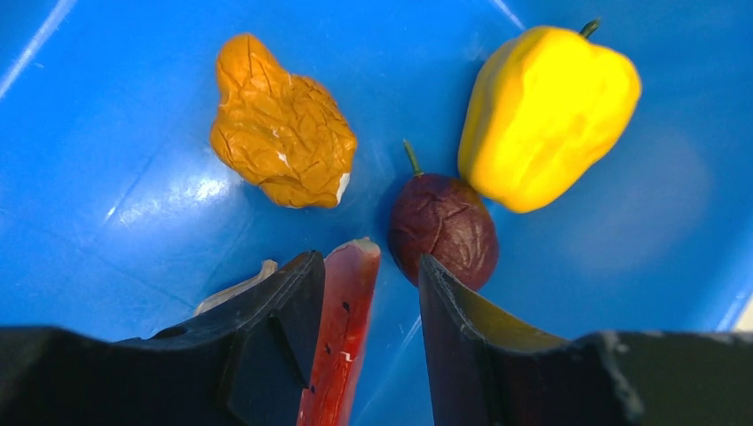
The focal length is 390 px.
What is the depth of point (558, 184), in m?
0.192
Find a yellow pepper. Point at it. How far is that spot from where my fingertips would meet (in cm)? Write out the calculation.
Where the fingertips would meet: pixel (369, 260), depth ≈ 14.9 cm
Yellow pepper: pixel (555, 95), depth ≈ 17.2 cm
Forward = object depth - fingertip depth = 17.2 - 14.9 = 2.3 cm
Right of the fingertips ≈ 8.3 cm
Down from the fingertips ≈ -7.1 cm
Straight-line distance = sqrt(forward^2 + right^2 + down^2) = sqrt(2.3^2 + 8.3^2 + (-7.1)^2) = 11.2 cm
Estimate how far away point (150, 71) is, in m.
0.181
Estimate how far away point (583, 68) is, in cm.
16.9
